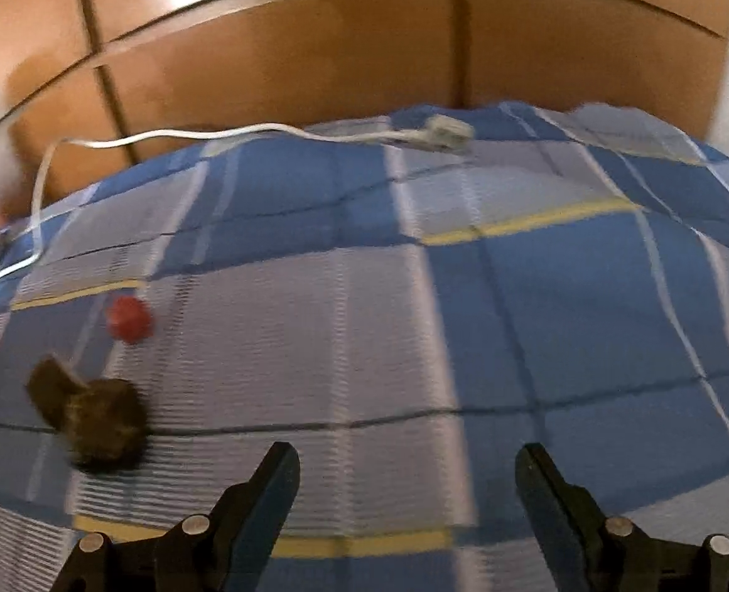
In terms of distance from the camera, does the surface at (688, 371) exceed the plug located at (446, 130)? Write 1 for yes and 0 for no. 0
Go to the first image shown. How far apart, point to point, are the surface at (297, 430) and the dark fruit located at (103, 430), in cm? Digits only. 8.5
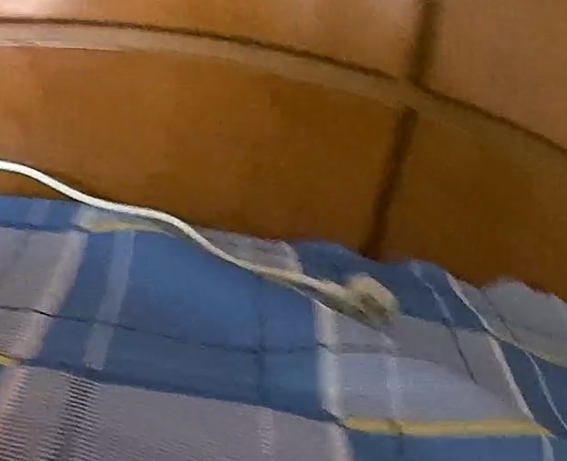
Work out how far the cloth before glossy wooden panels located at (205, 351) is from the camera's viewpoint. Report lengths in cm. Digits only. 30.6
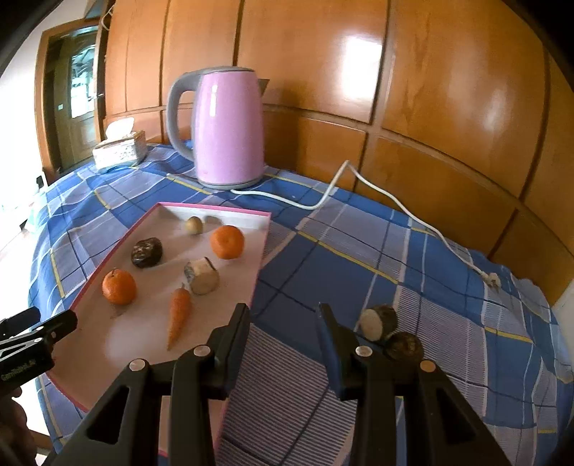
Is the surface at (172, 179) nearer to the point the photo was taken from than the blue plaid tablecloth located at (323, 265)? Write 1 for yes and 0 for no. 0
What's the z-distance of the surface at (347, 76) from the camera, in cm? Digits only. 34.2
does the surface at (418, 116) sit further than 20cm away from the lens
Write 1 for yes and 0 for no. 1
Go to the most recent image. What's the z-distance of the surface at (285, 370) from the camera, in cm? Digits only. 17.7
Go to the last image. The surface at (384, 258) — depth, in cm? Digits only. 31.4
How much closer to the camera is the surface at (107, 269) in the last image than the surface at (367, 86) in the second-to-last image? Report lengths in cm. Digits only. 25.8
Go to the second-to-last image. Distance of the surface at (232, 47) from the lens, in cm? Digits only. 44.1
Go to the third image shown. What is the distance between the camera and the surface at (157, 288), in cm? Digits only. 22.1
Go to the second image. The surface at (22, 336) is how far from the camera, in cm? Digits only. 27.1
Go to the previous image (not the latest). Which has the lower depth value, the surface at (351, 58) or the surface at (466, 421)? surface at (466, 421)
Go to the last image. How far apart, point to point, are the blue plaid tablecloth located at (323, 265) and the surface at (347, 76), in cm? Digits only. 40.0
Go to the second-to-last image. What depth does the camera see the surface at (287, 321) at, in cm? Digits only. 32.9
